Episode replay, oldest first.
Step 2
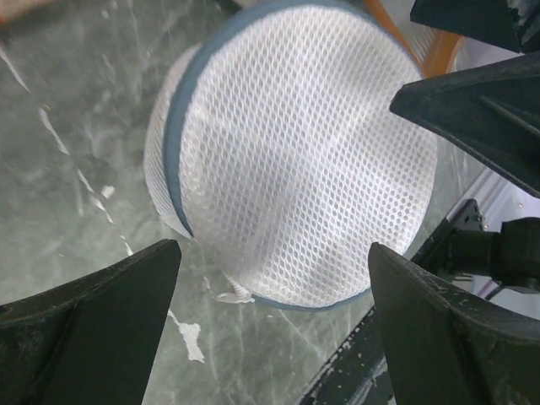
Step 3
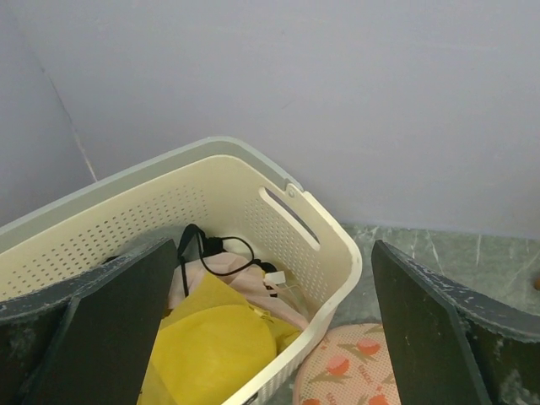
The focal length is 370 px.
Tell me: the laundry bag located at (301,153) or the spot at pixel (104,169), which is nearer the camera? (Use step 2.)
the laundry bag located at (301,153)
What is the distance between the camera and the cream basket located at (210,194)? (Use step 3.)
about 51.2 centimetres
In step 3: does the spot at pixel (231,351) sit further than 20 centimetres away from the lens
yes
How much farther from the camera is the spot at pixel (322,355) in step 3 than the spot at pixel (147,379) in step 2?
30.7 centimetres
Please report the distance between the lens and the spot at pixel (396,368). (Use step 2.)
about 10.8 centimetres
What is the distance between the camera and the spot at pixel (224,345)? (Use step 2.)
about 30.4 centimetres
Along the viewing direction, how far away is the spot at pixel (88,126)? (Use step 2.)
about 24.8 centimetres
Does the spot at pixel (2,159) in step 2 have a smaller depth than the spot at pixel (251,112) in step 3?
yes
